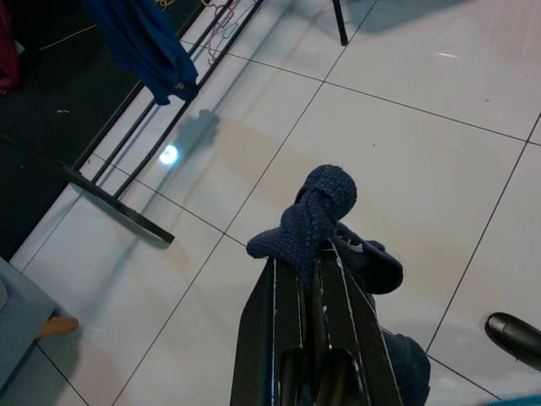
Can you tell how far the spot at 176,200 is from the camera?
1.060 meters
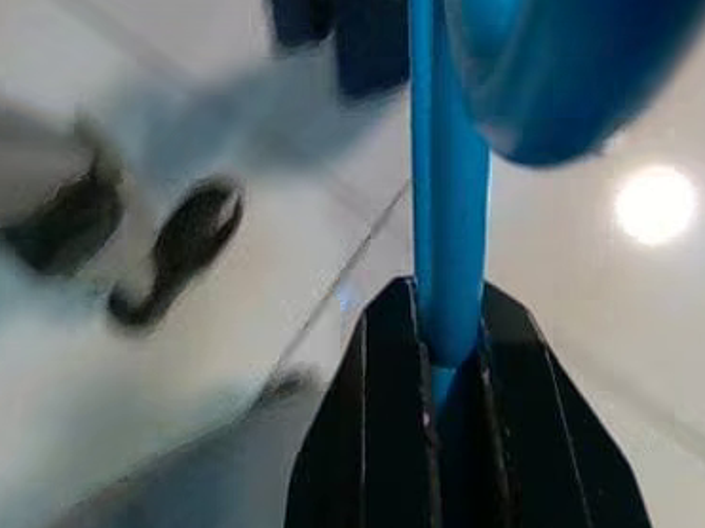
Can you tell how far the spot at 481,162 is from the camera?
0.080 meters
